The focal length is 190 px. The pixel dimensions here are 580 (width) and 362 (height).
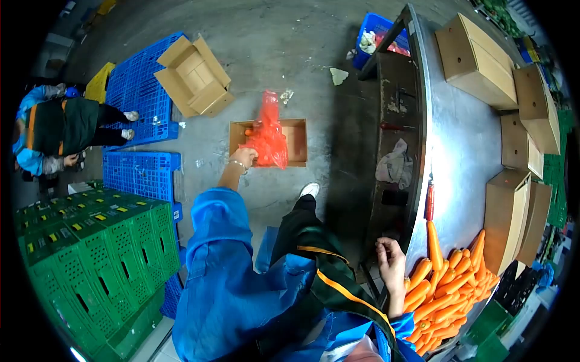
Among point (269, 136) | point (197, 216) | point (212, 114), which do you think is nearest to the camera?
point (197, 216)

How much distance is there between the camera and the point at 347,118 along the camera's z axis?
1.275 metres

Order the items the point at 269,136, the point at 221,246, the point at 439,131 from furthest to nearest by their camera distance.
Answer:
the point at 269,136, the point at 439,131, the point at 221,246

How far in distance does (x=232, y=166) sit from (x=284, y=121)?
0.709 m

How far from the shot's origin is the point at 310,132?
4.294 feet

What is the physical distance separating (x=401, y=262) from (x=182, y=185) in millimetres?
1628

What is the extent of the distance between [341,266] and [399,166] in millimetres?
553

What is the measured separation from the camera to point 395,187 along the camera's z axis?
2.687ft

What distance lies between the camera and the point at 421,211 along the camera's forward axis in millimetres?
470

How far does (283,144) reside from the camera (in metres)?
0.708

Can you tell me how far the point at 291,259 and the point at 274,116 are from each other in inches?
25.51

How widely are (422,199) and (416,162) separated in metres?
0.115

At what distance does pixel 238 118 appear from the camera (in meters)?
1.306

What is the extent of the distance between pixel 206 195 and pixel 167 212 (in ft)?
4.062

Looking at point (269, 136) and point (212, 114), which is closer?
point (269, 136)

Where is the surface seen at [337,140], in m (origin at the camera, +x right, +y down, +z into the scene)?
(0.300, -0.257, 1.326)

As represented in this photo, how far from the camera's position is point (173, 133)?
129.1 cm

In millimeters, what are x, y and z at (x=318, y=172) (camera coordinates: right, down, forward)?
(163, -23, 1338)

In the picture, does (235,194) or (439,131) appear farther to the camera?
(439,131)

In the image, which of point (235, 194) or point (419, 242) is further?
point (419, 242)

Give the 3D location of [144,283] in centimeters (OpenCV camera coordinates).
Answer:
(-106.0, 75.3, 79.4)

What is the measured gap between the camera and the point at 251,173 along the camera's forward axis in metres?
1.346

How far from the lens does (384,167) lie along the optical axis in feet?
2.582
